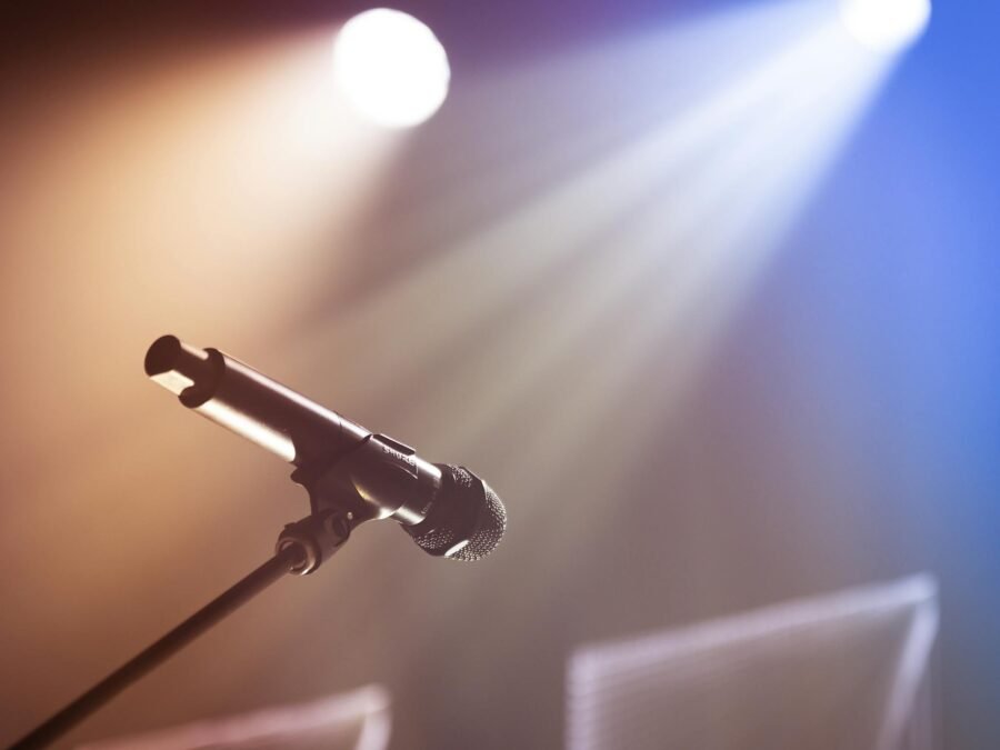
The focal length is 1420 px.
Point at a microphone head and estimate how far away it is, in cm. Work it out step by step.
Position in the image: (461, 518)
Edge pixels: (442, 556), (480, 479)
Size in the image = sqrt((480 - 442)**2 + (556 - 479)**2) = 86 px
True size ~ 5.3 cm
Distance = focal length * true size / size in the image = 1420 * 5.3 / 86 = 87.5 cm
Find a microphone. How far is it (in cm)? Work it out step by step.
Position in the image: (339, 446)
Edge pixels: (149, 349), (499, 539)
Size in the image = sqrt((499 - 149)**2 + (539 - 349)**2) = 398 px
True size ~ 22.4 cm
Distance = focal length * true size / size in the image = 1420 * 22.4 / 398 = 79.9 cm
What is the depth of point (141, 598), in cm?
113.2
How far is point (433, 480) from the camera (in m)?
0.85
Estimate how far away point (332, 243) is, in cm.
129.4
